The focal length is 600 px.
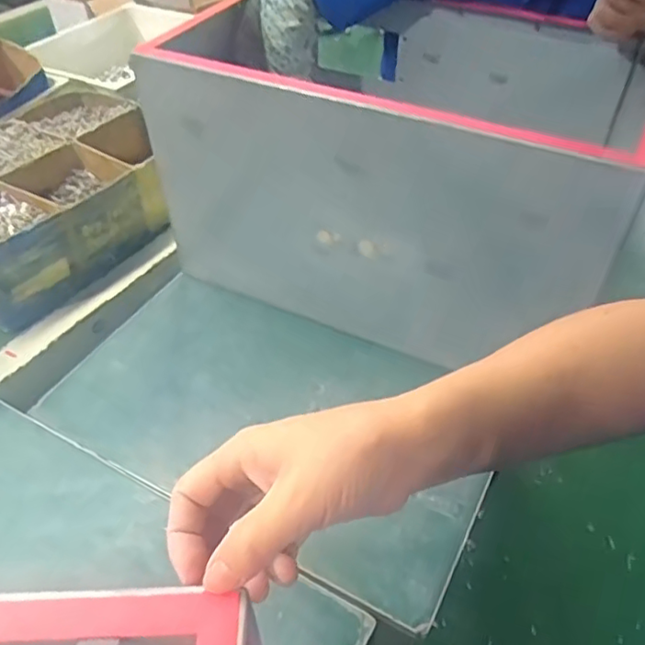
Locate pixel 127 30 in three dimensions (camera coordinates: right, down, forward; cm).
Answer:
(-44.6, -66.7, 138.8)

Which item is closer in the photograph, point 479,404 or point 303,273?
point 479,404

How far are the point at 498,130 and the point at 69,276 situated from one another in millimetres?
573

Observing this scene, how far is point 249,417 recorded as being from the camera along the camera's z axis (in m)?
0.704

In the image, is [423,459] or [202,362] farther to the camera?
[202,362]

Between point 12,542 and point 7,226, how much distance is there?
15.23 inches

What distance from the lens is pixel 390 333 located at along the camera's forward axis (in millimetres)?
732

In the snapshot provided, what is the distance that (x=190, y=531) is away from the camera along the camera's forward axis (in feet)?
0.872

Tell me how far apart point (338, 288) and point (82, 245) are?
35.3 cm

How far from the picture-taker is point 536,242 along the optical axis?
580 mm

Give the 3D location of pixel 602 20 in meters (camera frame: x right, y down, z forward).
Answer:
(0.302, -0.326, 0.646)

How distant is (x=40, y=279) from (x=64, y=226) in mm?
75

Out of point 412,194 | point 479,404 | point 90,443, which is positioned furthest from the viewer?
point 90,443

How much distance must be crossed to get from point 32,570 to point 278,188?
17.62 inches

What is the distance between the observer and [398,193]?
0.603 meters

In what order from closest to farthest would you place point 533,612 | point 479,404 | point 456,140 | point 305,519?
point 305,519 → point 479,404 → point 456,140 → point 533,612

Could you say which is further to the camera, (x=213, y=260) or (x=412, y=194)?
(x=213, y=260)

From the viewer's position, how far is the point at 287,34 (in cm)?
78.5

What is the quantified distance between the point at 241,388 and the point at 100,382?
0.554 ft

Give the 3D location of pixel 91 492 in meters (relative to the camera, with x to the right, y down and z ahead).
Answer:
(-0.241, 0.177, 0.626)

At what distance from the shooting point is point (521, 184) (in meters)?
0.544

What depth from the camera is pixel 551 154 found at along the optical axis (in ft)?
1.661

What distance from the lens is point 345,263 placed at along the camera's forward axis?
686mm
